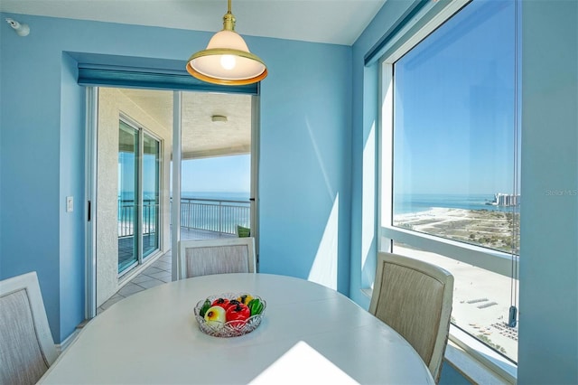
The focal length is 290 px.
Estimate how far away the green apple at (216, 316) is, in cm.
97.3
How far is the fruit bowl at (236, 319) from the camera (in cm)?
97.8
